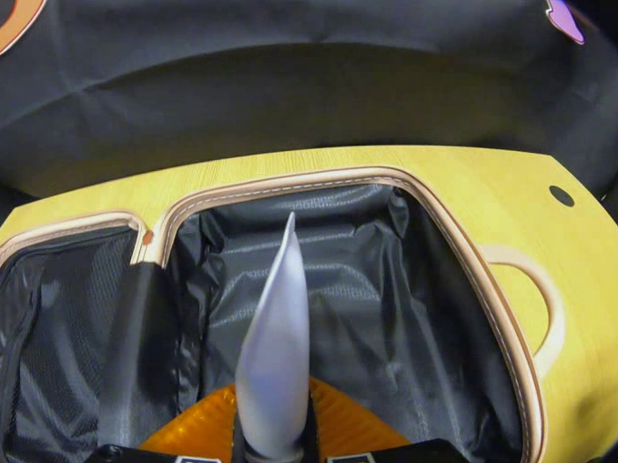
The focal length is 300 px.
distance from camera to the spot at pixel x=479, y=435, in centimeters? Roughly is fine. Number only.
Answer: 11
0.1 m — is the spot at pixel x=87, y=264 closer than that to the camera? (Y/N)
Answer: N
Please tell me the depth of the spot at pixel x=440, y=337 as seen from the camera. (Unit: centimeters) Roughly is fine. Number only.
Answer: 18
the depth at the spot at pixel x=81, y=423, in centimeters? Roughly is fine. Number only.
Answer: 10
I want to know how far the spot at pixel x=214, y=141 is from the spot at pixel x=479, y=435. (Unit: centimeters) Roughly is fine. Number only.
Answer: 45
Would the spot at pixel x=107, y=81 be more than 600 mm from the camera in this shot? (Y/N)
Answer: N
